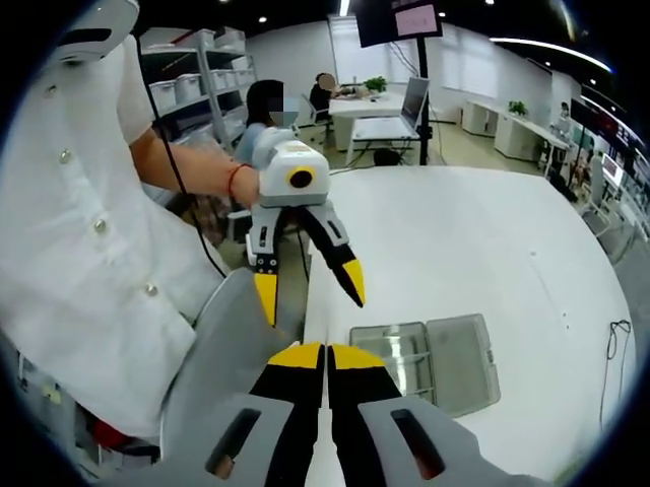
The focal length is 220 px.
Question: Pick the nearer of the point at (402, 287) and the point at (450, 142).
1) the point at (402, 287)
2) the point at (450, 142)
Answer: 1)

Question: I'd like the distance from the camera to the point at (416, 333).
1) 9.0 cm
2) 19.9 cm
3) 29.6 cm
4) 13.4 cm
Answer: 3)

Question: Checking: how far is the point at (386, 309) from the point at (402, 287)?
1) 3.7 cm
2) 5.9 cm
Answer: 2)

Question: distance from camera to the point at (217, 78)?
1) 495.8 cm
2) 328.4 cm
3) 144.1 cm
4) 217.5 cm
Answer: 3)

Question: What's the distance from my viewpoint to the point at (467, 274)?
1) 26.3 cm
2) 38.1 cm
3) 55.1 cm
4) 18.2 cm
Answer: 2)

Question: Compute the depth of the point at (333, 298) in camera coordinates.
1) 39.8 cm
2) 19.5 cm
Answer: 1)

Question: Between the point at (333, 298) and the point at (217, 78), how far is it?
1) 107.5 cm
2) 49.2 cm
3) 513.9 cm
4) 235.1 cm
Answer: 4)

